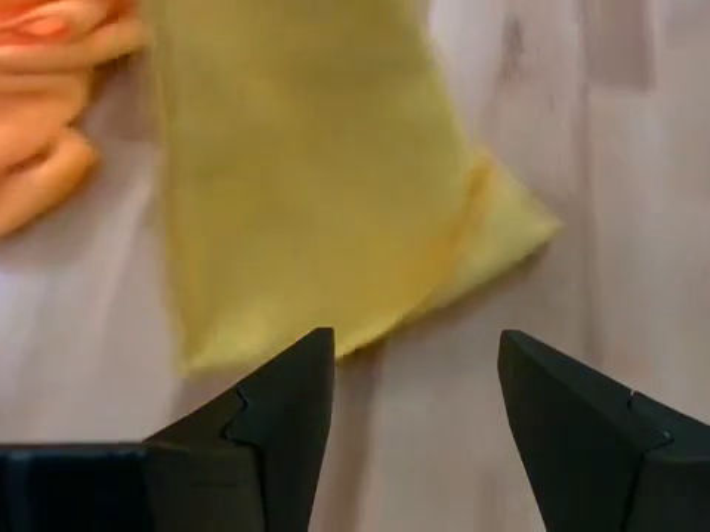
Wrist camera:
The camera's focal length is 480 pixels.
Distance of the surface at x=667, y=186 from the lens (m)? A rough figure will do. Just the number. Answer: 0.24
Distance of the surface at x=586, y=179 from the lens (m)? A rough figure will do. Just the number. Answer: 0.24
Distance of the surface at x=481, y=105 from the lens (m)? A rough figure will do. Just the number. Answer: 0.26
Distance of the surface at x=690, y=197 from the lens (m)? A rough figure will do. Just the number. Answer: 0.24
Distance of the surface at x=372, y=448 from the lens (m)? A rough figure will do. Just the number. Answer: 0.20
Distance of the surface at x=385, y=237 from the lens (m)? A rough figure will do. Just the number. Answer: 0.21
